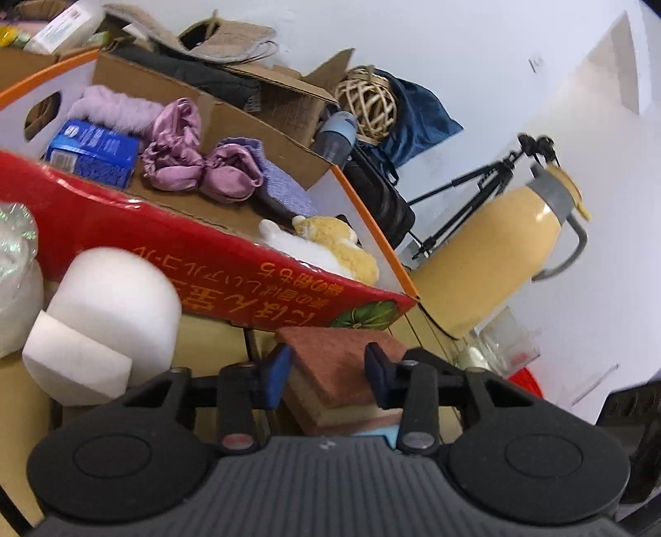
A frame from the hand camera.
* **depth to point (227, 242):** 13.7 centimeters.
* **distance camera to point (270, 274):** 16.1 centimeters.
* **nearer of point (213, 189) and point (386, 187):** Point (213, 189).
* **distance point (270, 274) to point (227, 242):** 3.2 centimeters.
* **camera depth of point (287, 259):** 16.0 centimeters.
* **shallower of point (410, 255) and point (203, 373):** Point (203, 373).
